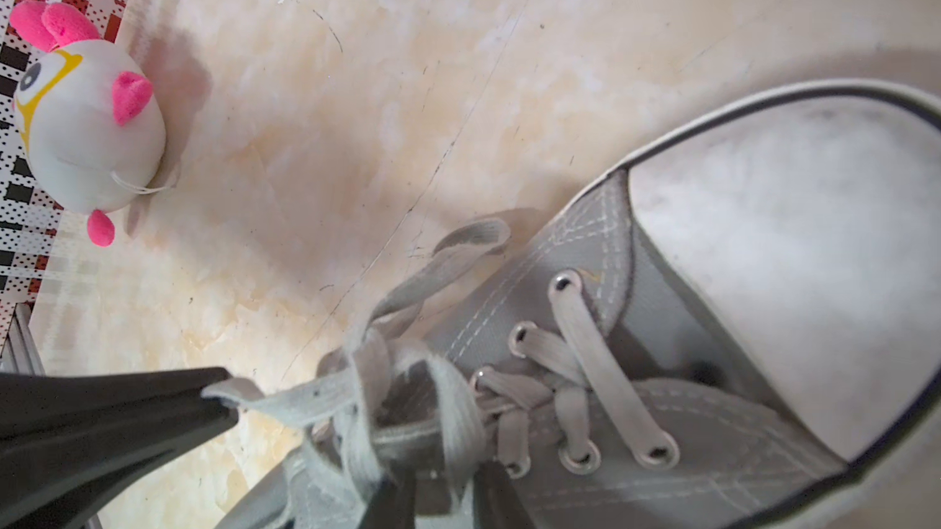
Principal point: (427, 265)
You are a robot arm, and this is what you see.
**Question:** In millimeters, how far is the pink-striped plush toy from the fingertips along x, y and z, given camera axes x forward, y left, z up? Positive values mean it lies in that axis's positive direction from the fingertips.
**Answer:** (196, 248, 152)

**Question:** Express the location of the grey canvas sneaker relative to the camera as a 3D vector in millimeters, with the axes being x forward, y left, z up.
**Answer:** (88, -62, -16)

